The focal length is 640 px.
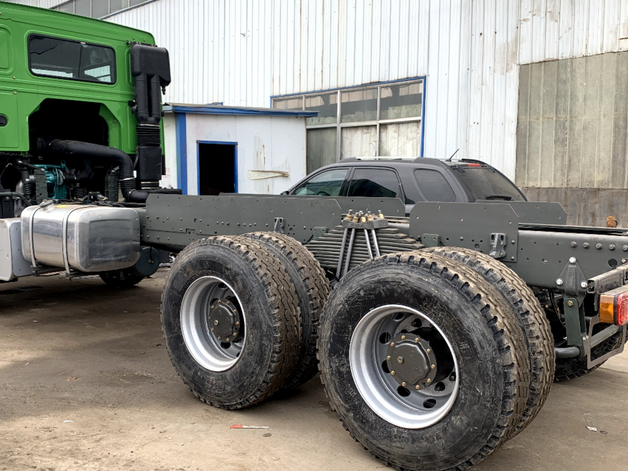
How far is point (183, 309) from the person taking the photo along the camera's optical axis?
4.18 meters

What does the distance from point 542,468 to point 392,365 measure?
945mm

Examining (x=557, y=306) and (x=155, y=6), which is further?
(x=155, y=6)

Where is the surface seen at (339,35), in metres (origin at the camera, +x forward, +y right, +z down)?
(13.09, 0.53, -4.10)

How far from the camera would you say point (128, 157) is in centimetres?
704

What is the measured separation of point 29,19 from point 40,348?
10.9 feet

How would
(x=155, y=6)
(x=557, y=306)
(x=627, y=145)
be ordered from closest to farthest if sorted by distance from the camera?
(x=557, y=306), (x=627, y=145), (x=155, y=6)

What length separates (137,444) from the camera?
3430 mm

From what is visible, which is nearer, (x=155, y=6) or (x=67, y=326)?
(x=67, y=326)

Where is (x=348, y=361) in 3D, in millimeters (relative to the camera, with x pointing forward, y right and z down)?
(3350, 177, 660)

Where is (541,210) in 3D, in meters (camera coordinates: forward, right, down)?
(4.57, 1.60, -0.17)

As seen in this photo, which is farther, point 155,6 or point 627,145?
point 155,6

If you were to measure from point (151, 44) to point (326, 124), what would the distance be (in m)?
6.57

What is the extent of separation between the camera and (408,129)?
12.3 metres

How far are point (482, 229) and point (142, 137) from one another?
480 cm

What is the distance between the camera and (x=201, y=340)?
4170 mm

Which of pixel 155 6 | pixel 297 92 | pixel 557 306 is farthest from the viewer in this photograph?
pixel 155 6

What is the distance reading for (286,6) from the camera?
551 inches

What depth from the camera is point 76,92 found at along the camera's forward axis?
6.67 metres

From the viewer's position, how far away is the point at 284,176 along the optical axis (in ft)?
44.9

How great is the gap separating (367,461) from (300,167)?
36.0 ft

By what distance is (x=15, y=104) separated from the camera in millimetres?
6160

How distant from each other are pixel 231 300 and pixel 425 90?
8.69 meters
